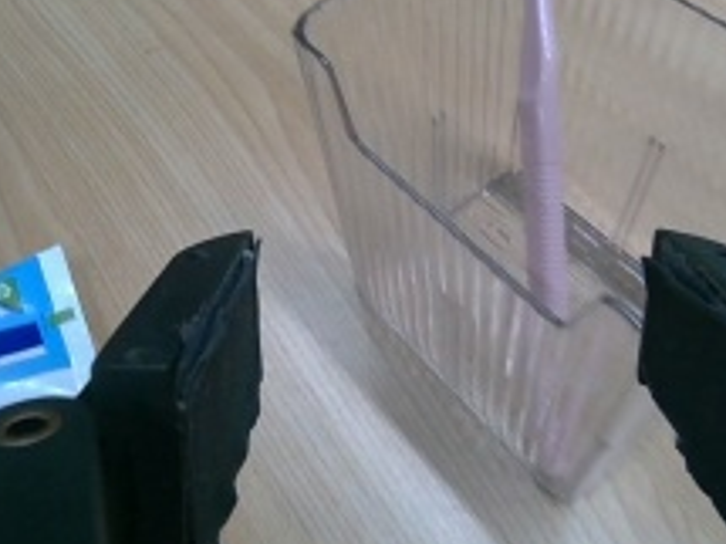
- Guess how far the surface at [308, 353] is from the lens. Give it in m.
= 0.236
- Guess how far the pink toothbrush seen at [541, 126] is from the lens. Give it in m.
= 0.180
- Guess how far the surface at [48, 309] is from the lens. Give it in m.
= 0.241
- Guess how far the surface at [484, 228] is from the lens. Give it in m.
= 0.256
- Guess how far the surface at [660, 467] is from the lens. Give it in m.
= 0.207
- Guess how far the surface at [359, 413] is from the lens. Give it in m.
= 0.224
